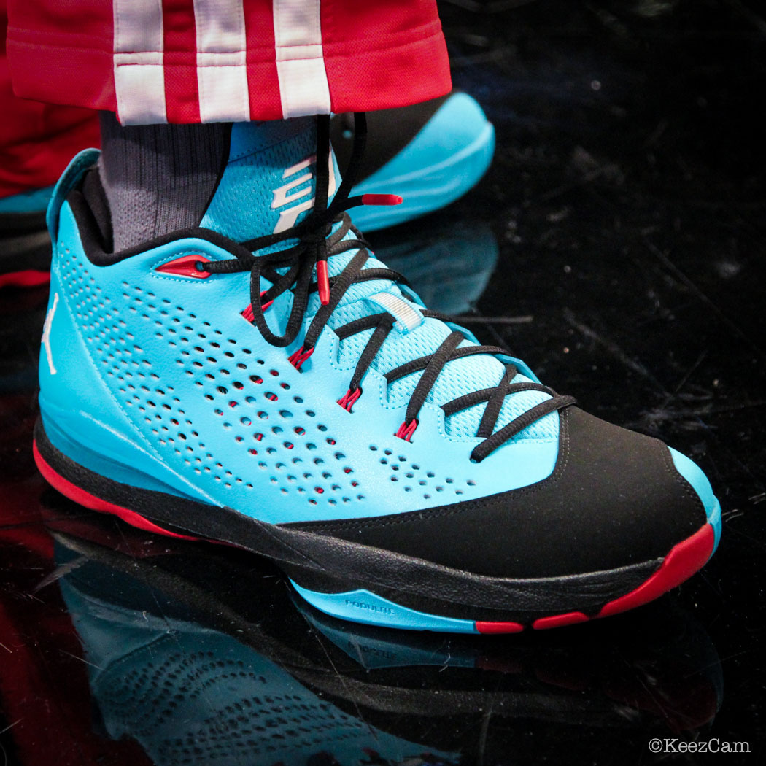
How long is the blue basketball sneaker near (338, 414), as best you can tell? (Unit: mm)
291

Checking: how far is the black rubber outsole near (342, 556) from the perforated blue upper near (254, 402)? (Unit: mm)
75

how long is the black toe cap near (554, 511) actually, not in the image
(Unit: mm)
160

